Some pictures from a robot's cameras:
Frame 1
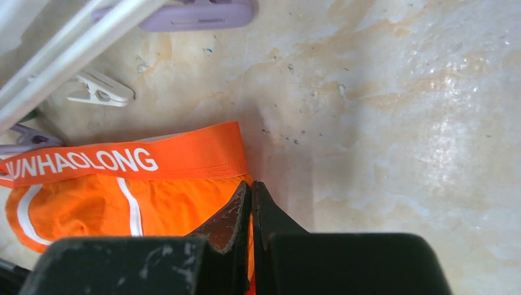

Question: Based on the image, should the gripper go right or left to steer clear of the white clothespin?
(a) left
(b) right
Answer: b

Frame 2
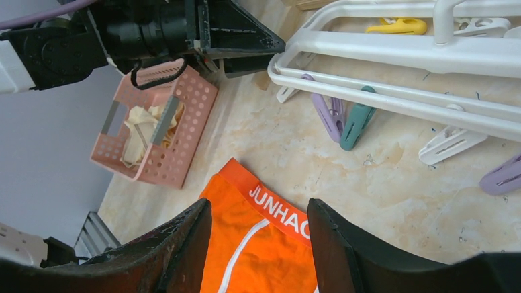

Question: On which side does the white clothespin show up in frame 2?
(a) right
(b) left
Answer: a

